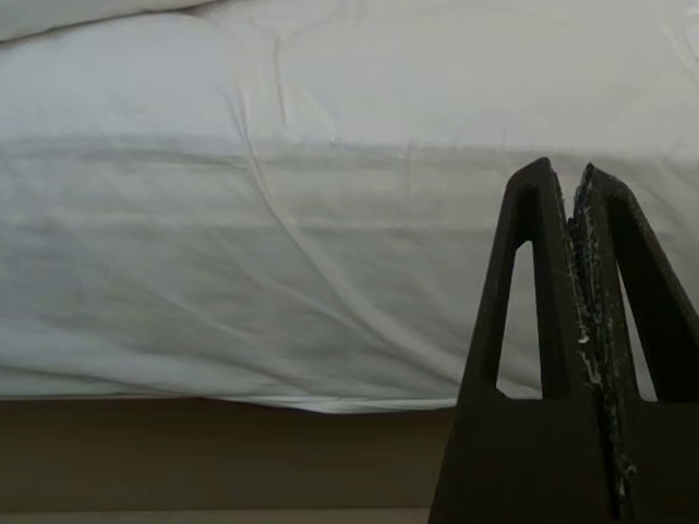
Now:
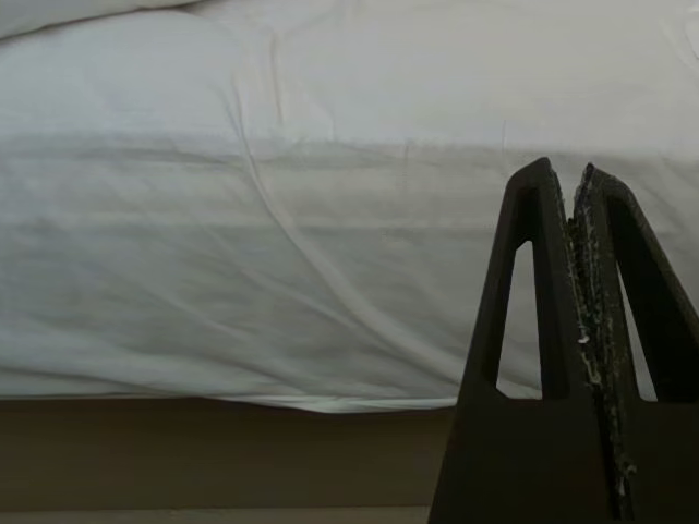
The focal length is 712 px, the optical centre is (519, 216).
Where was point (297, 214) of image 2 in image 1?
[299, 214]
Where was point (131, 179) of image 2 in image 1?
[135, 180]
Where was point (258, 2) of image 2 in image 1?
[262, 5]
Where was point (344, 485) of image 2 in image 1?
[345, 486]
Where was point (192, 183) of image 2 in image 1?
[196, 184]
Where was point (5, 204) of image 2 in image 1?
[11, 204]
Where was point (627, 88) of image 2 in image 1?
[628, 90]
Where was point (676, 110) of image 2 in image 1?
[676, 112]
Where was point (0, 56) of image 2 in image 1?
[6, 58]
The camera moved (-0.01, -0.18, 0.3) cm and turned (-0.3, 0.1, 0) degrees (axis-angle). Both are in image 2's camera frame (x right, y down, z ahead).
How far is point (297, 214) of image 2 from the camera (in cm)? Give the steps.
Match in image 1: (299, 214)
Lens distortion: small
Without the rotation = (299, 214) rotated by (0.3, -0.1, 0) degrees = (298, 210)
Disparity in y = 210 - 214 = -4 px, too small to triangulate
Estimated depth ≈ 46.7 cm
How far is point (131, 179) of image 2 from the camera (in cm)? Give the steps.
Match in image 1: (135, 180)
Lens distortion: small
Without the rotation = (135, 180) rotated by (0.3, -0.1, 0) degrees = (133, 176)
Disparity in y = 176 - 179 = -3 px, too small to triangulate
Estimated depth ≈ 46.5 cm
